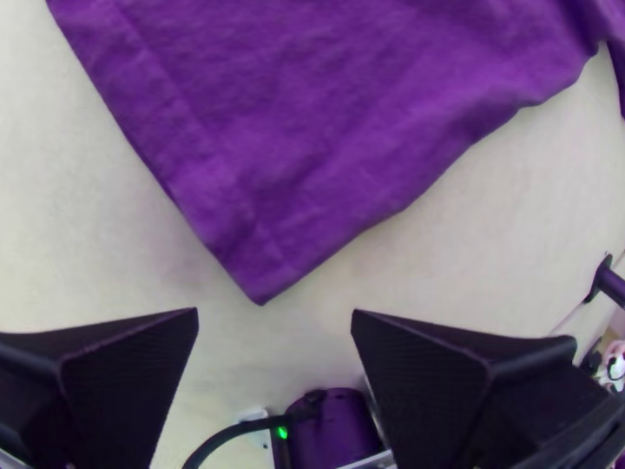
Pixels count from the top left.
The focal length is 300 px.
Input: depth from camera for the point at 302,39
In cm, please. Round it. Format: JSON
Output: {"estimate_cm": 9}
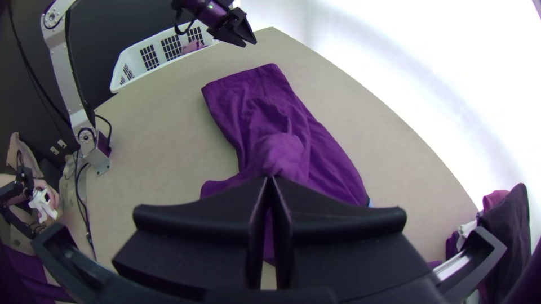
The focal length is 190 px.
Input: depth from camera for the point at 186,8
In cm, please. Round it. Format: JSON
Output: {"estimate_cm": 32}
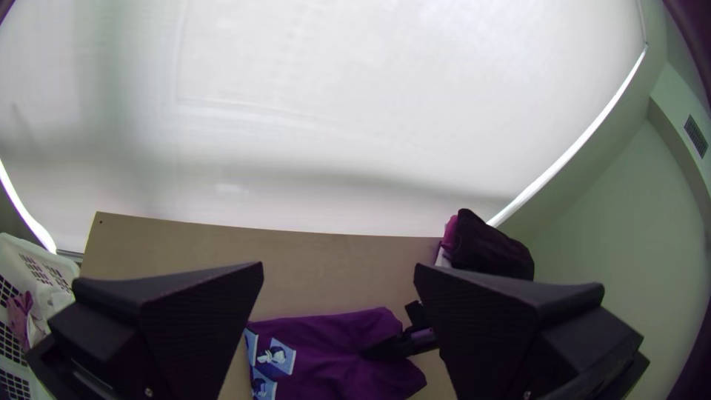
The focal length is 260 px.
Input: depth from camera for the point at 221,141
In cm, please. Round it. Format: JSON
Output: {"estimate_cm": 43}
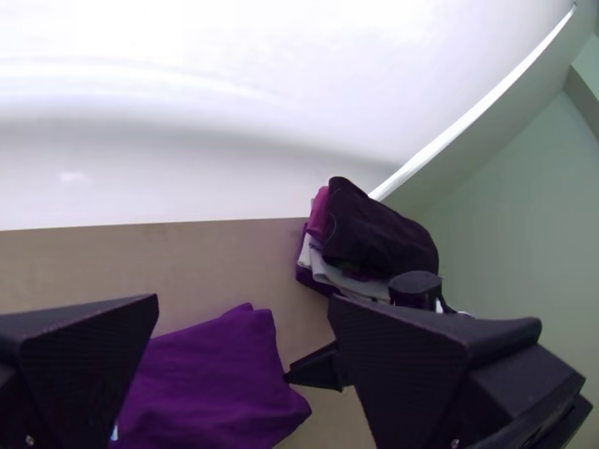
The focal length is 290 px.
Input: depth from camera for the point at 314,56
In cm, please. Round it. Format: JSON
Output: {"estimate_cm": 39}
